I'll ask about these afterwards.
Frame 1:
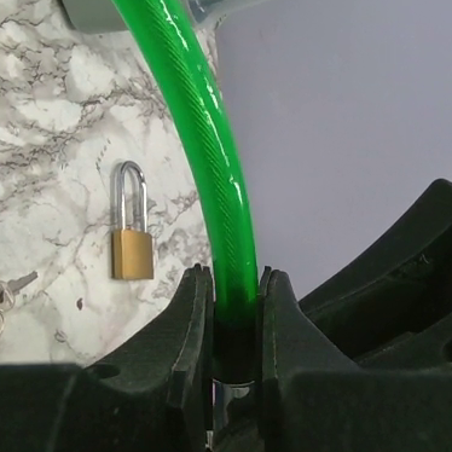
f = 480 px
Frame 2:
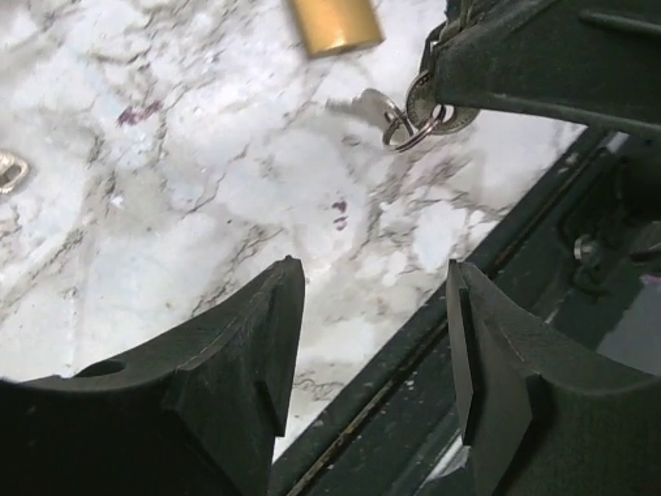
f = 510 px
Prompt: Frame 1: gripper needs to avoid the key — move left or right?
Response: Right

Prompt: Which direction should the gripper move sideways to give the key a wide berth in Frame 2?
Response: Right

